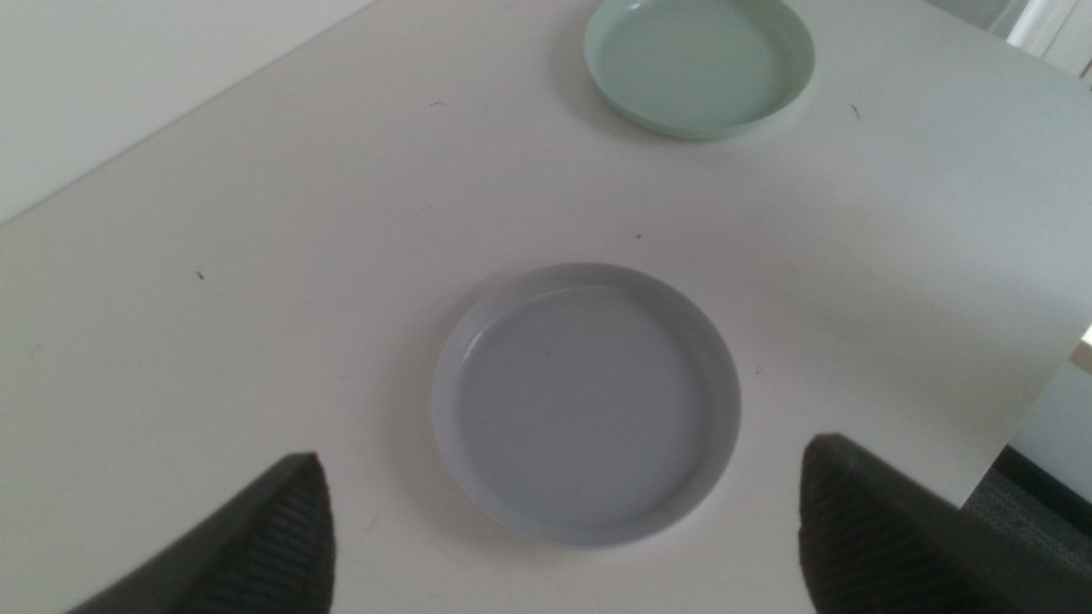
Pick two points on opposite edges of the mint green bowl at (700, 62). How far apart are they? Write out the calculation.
Physical size ≈ 18.8 cm
Edges: (589, 69), (813, 69)
Size in pixels = 813 - 589 = 224 px
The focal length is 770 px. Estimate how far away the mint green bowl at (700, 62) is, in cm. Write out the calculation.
Depth = focal length × physical size / size in pixels = 770 × 18.8 / 224 = 64.6 cm
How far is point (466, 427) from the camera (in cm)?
48.0
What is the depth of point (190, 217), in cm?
59.4
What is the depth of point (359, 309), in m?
0.547
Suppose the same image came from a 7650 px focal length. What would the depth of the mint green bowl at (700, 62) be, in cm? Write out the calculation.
Depth = focal length × physical size / size in pixels = 7650 × 18.8 / 224 = 642.1 cm
